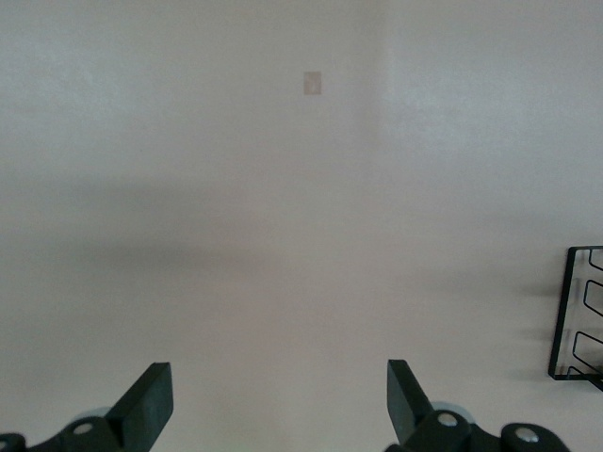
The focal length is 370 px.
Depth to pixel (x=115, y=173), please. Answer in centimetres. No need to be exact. About 51 cm.
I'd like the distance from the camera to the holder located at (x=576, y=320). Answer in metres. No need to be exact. Around 0.57 m.
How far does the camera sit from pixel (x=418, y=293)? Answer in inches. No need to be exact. About 22 in.
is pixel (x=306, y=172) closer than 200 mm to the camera no
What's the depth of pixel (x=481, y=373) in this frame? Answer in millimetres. Roughly 600 mm.
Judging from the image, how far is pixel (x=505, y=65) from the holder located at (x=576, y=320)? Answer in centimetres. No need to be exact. About 41 cm, straight-line.
